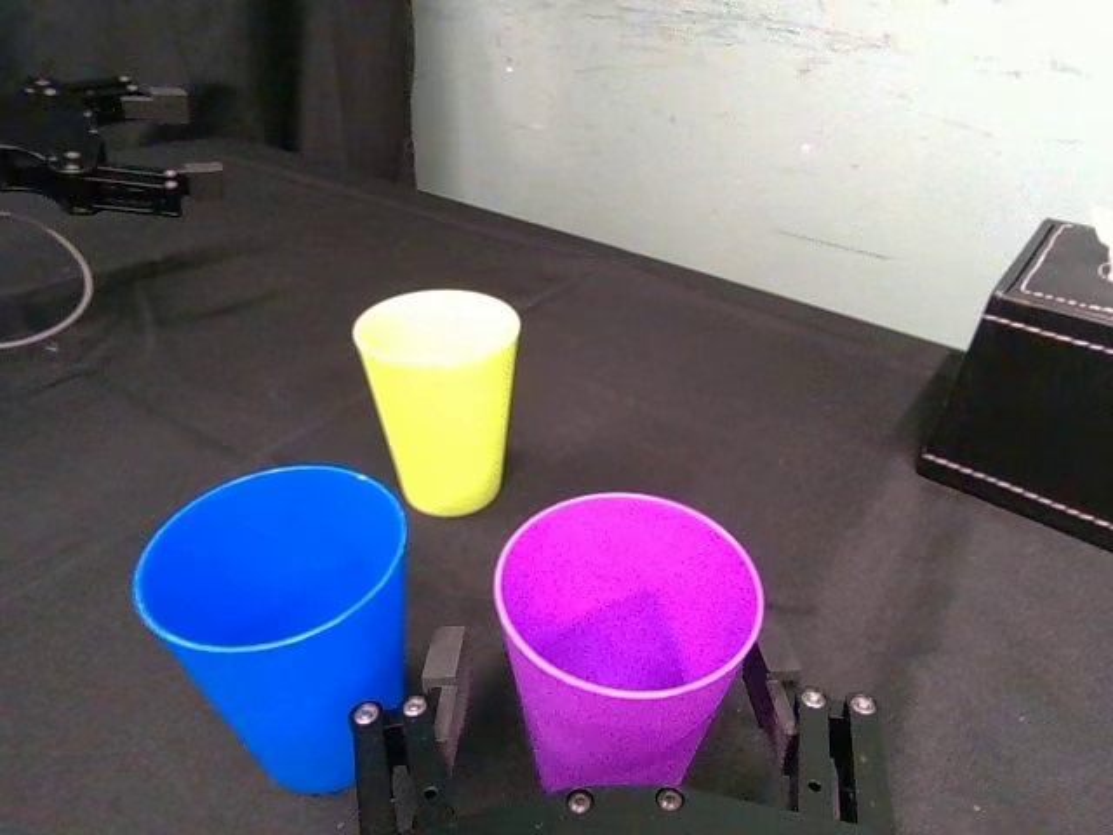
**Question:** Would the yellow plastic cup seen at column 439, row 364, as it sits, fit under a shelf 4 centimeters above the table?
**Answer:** No

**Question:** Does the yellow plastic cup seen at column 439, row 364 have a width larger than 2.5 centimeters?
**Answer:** Yes

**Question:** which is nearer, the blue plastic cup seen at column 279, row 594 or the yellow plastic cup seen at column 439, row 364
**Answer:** The blue plastic cup

